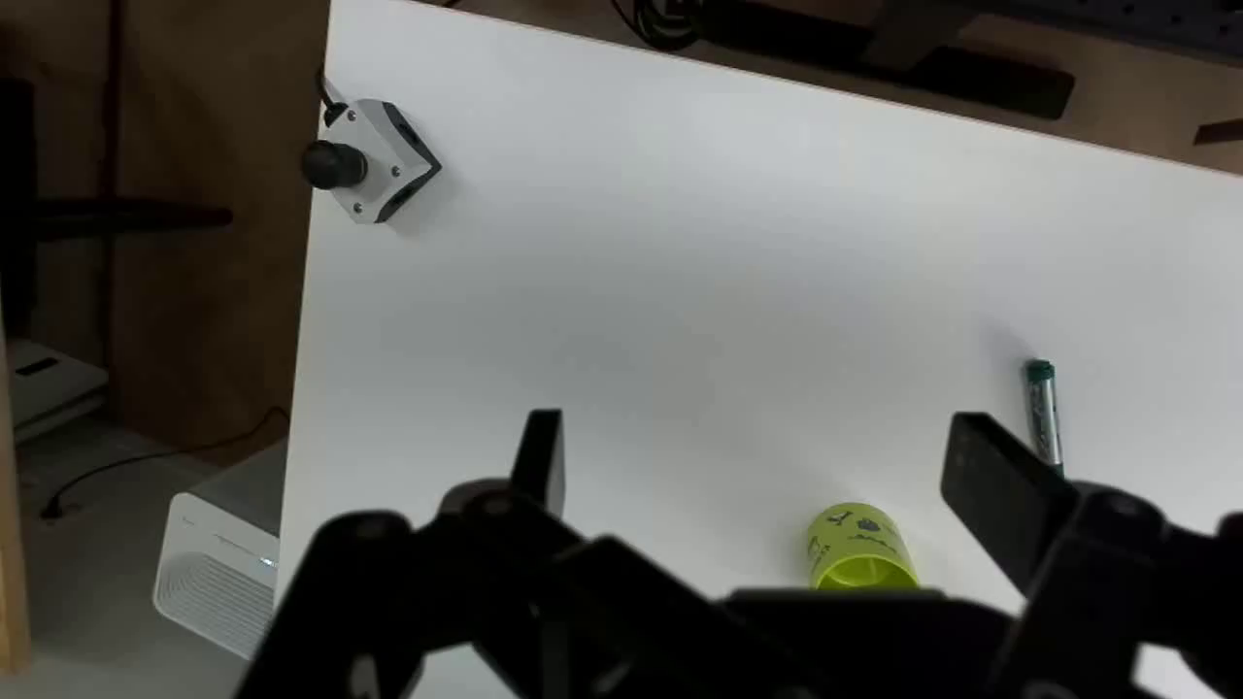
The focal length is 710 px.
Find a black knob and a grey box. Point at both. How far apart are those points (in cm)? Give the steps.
Black knob: at (333, 166), depth ≈ 56.8 cm
Grey box: at (384, 161), depth ≈ 60.1 cm
Offset across the image ≈ 3.2 cm
Depth offset = 60.1 - 56.8 = 3.3 cm
Straight-line distance = √(offset across the image² + depth offset²) = √(3.2² + 3.3²) = 4.6 cm
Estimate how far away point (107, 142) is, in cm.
167.4
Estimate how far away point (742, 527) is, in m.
0.67
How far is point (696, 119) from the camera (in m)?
0.59
